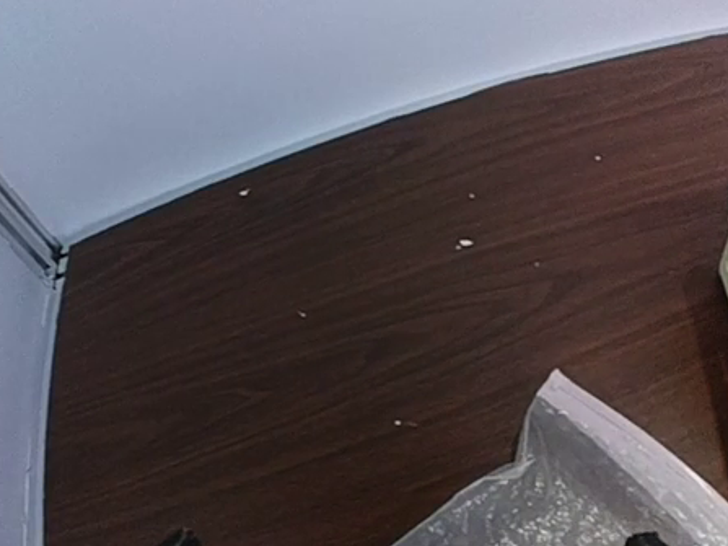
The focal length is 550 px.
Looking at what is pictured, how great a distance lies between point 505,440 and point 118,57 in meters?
0.44

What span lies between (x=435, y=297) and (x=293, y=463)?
0.473ft

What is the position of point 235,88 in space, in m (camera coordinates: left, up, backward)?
(0.121, 0.170, -0.482)

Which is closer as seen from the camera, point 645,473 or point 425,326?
point 645,473

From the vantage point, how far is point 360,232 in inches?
16.66

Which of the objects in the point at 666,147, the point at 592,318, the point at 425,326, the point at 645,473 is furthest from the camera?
the point at 666,147

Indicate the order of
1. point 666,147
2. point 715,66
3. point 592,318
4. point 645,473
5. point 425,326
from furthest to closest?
1. point 715,66
2. point 666,147
3. point 425,326
4. point 592,318
5. point 645,473

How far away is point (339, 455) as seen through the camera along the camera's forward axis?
31.5 cm

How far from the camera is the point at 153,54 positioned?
1.435 feet

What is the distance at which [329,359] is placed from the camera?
359mm

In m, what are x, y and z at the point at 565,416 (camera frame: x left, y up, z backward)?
(-0.100, -0.072, -0.254)

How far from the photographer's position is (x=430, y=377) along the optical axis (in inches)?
13.10

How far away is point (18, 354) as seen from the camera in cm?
43.9

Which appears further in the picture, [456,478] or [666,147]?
[666,147]

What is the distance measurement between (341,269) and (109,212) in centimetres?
29.7

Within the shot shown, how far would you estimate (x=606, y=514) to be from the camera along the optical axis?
23.8 cm

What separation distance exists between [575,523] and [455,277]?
0.18 metres

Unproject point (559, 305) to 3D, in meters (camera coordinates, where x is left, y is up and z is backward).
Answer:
(-0.127, -0.021, -0.340)

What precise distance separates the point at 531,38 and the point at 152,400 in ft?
1.57

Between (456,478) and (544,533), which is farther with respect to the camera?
(456,478)

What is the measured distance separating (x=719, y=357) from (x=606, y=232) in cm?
12.3

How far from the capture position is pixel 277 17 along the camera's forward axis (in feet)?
1.45

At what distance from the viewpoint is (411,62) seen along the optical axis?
49.9 cm
